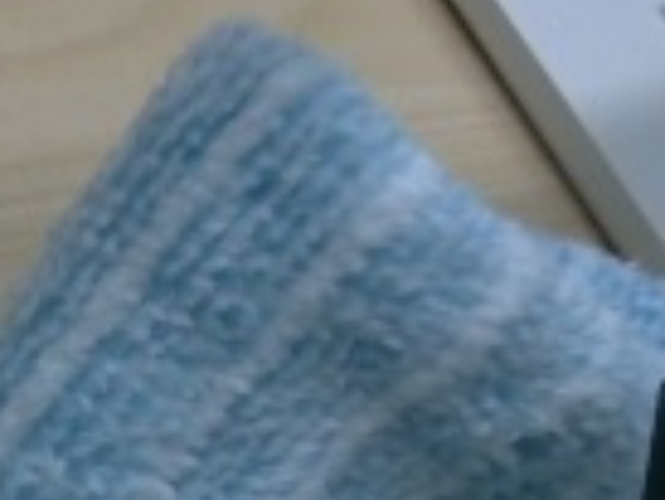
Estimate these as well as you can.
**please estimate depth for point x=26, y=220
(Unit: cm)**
16.0 cm

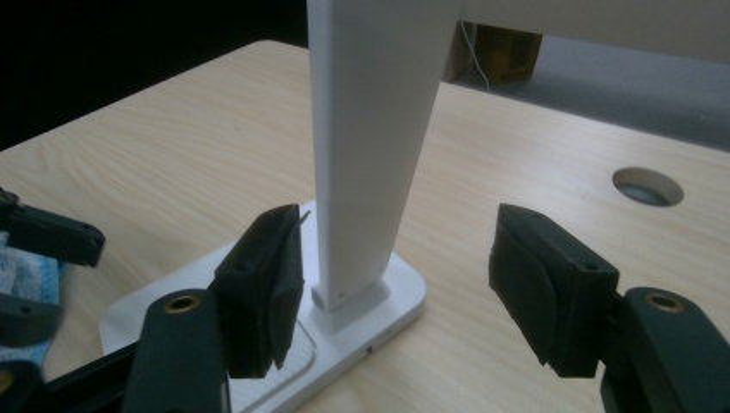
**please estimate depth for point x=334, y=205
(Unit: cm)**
13.4 cm

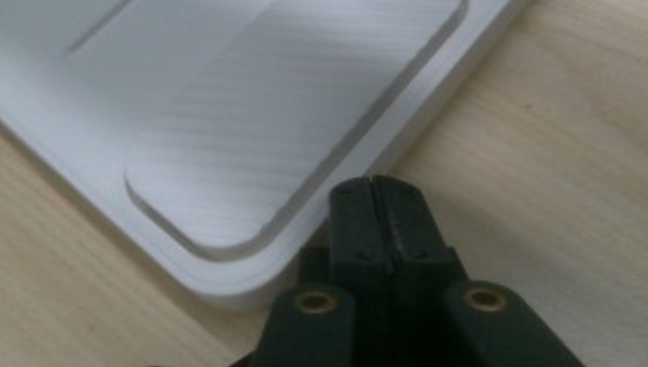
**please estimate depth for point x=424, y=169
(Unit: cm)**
12.4 cm

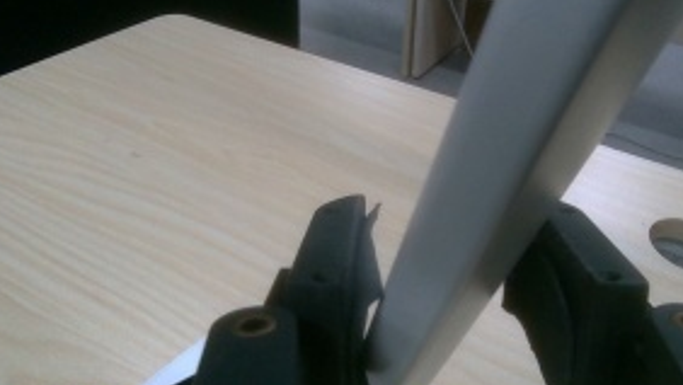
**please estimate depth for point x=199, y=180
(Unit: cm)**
37.0 cm

